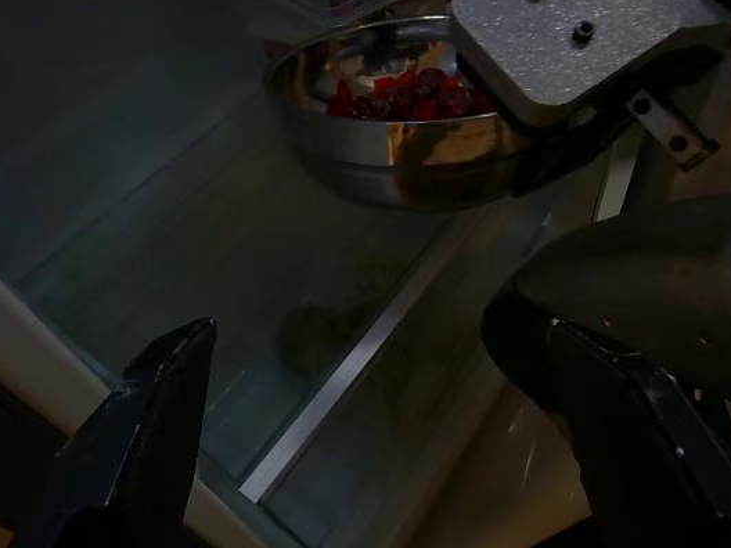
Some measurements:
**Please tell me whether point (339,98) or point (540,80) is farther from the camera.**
point (339,98)

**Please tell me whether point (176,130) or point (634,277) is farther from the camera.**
point (176,130)

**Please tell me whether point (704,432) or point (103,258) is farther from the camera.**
point (103,258)

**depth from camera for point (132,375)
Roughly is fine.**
approximately 8 cm

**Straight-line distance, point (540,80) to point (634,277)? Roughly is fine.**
approximately 18 cm

